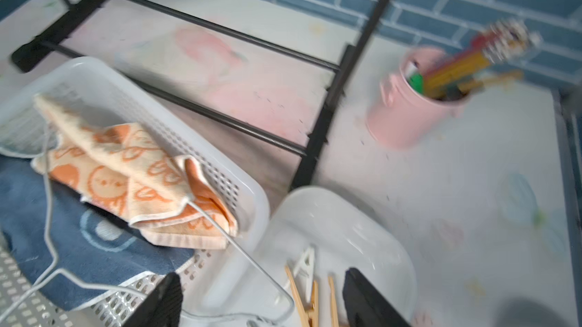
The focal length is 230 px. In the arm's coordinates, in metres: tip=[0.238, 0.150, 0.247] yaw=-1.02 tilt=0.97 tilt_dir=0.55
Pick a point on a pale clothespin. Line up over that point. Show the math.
Pale clothespin: at (309, 314)
Spot straight below the gripper: (257, 283)
Offset right in the image: about 0.062 m
Offset up in the image: about -0.031 m
Image right, in the arm's axes = (cos(yaw), sin(yaw)) = (cos(-1.02), sin(-1.02)) = (0.523, -0.852)
Image up, in the arm's axes = (-sin(yaw), cos(yaw)) = (0.852, 0.523)
Move = offset right * image right + offset up * image up = 0.062 * (0.523, -0.852) + (-0.031) * (0.852, 0.523) = (0.006, -0.069) m
New position = tip + move = (0.238, 0.150) + (0.006, -0.069) = (0.244, 0.081) m
Length of the move = sqrt(0.006^2 + (-0.069)^2) = 0.069 m
Lined up already (within 0.02 m)? 0.069 >= 0.02, so no
